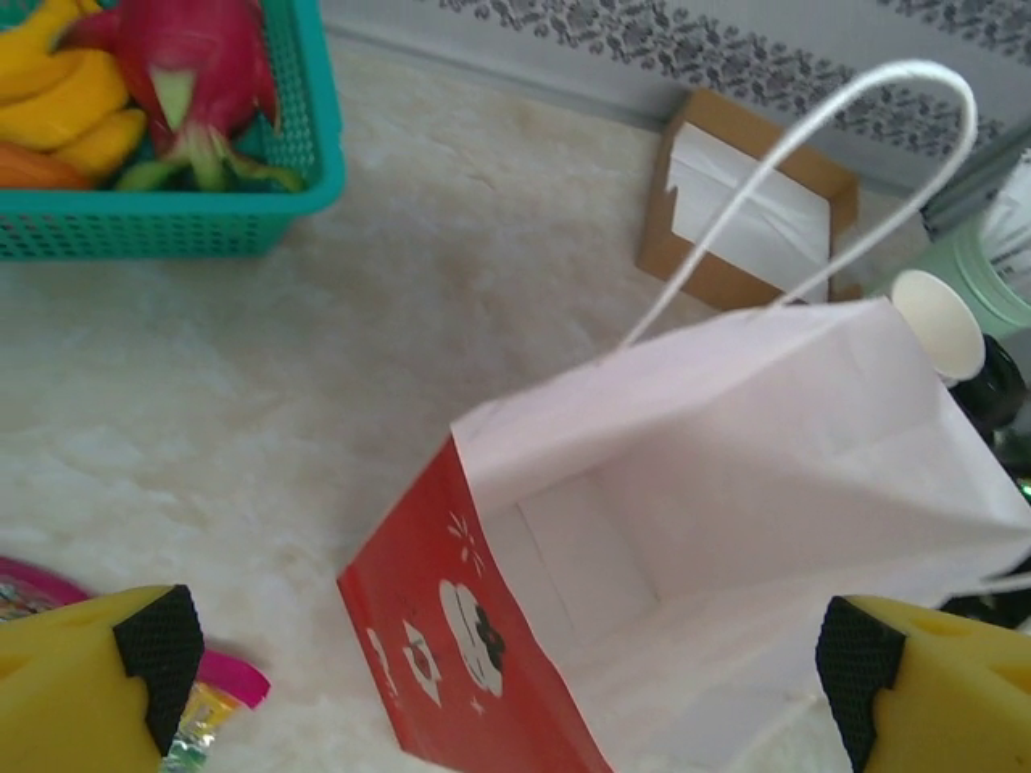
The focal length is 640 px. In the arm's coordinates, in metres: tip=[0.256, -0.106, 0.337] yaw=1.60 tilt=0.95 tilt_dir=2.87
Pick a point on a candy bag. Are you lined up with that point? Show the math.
Candy bag: at (227, 685)
Where the gripper would land if lowered straight down: (293, 669)
Offset right in the image ≈ -0.034 m
Offset up in the image ≈ -0.009 m
Image right, in the arm's axes = (cos(yaw), sin(yaw)) = (cos(1.60), sin(1.60)) = (-0.029, 1.000)
Image up, in the arm's axes = (-sin(yaw), cos(yaw)) = (-1.000, -0.029)
Move = offset right × image right + offset up × image up = -0.034 × (-0.029, 1.000) + (-0.009) × (-1.000, -0.029) = (0.010, -0.034) m
Goal = tip + move = (0.256, -0.106) + (0.010, -0.034) = (0.266, -0.140) m
Distance to move = √(0.010² + (-0.034)²) = 0.035 m
Lined up (within 0.02 m)? 0.035 ≥ 0.02, so no
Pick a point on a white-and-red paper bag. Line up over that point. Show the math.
White-and-red paper bag: at (600, 583)
Where the gripper would land if lowered straight down: (293, 669)
Offset right in the image ≈ 0.205 m
Offset up in the image ≈ 0.060 m
Image right, in the arm's axes = (cos(yaw), sin(yaw)) = (cos(1.60), sin(1.60)) = (-0.029, 1.000)
Image up, in the arm's axes = (-sin(yaw), cos(yaw)) = (-1.000, -0.029)
Move = offset right × image right + offset up × image up = 0.205 × (-0.029, 1.000) + 0.060 × (-1.000, -0.029) = (-0.066, 0.203) m
Goal = tip + move = (0.256, -0.106) + (-0.066, 0.203) = (0.190, 0.097) m
Distance to move = √((-0.066)² + 0.203²) = 0.213 m
Lined up already (within 0.02 m)? 0.213 ≥ 0.02, so no
